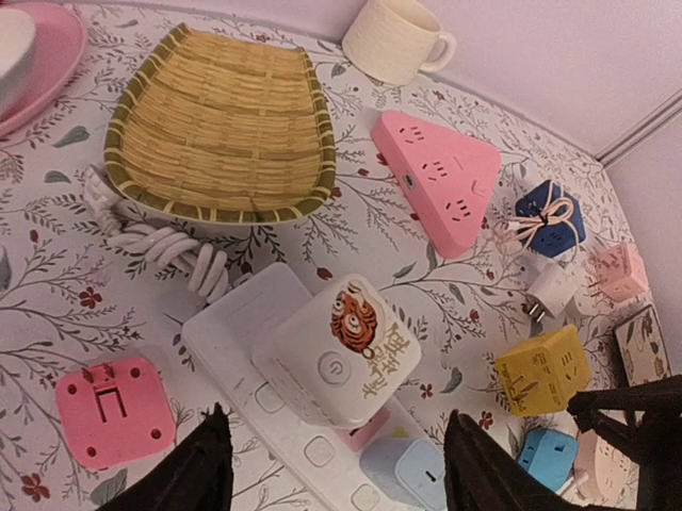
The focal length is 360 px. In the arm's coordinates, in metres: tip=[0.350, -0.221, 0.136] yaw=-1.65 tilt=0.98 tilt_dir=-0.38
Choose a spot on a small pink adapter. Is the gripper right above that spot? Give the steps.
Small pink adapter: pixel (114, 410)
Going straight down, the gripper lands at: (262, 426)
Error right in the image: about -0.082 m
Error up in the image: about -0.002 m
Image right, in the arm's axes = (cos(yaw), sin(yaw)) = (cos(-1.65), sin(-1.65)) = (-0.079, -0.997)
Image up, in the arm's axes = (-sin(yaw), cos(yaw)) = (0.997, -0.079)
Move = error right * image right + error up * image up = -0.082 * (-0.079, -0.997) + (-0.002) * (0.997, -0.079) = (0.004, 0.082) m
Goal = tip + move = (0.350, -0.221) + (0.004, 0.082) = (0.354, -0.139) m
Distance to move = sqrt(0.004^2 + 0.082^2) = 0.082 m
Lined up (within 0.02 m)? 0.082 >= 0.02, so no
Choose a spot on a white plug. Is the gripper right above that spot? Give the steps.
White plug: pixel (552, 290)
Going straight down, the gripper lands at: (262, 426)
Error right in the image: about 0.275 m
Error up in the image: about 0.115 m
Image right, in the arm's axes = (cos(yaw), sin(yaw)) = (cos(-1.65), sin(-1.65)) = (-0.079, -0.997)
Image up, in the arm's axes = (-sin(yaw), cos(yaw)) = (0.997, -0.079)
Move = error right * image right + error up * image up = 0.275 * (-0.079, -0.997) + 0.115 * (0.997, -0.079) = (0.093, -0.283) m
Goal = tip + move = (0.350, -0.221) + (0.093, -0.283) = (0.443, -0.504) m
Distance to move = sqrt(0.093^2 + (-0.283)^2) = 0.298 m
Lined up (within 0.02 m)? 0.298 >= 0.02, so no
